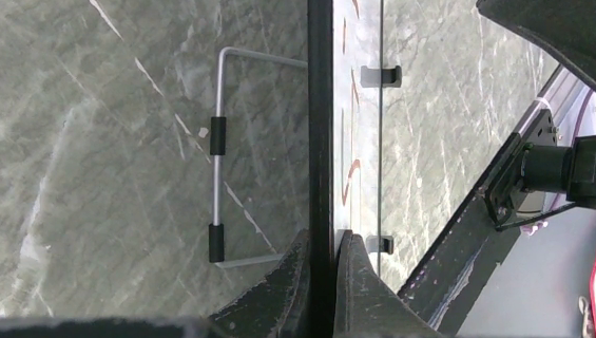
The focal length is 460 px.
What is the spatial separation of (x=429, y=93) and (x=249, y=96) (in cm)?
21.7

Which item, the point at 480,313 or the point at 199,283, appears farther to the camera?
the point at 480,313

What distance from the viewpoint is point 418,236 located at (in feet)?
1.558

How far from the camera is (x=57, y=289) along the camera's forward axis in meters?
0.273

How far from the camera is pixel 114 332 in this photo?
0.035 metres

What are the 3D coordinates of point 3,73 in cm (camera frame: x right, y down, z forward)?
(-15.0, -4.9, 25.3)

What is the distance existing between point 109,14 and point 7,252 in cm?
14.4

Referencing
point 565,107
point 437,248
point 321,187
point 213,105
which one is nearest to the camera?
point 321,187

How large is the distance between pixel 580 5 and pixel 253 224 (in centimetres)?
26.3

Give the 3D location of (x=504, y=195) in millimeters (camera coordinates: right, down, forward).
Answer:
(268, 35, 564)

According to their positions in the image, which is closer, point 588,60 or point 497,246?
point 588,60

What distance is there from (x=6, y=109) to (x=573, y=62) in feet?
0.879

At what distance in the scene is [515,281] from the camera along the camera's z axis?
616 millimetres

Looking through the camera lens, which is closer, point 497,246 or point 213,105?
point 213,105

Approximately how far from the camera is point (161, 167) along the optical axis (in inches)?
12.01

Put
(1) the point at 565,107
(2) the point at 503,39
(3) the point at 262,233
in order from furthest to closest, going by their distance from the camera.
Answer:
(1) the point at 565,107 > (2) the point at 503,39 > (3) the point at 262,233

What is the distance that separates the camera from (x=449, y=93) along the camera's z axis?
493 millimetres

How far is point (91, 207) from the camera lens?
28.2 cm

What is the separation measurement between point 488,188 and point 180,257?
1.294 ft

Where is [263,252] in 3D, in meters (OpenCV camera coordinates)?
(-0.026, 0.065, 0.356)

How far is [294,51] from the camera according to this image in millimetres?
363

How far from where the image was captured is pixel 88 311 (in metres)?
0.284

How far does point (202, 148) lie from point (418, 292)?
0.291 metres
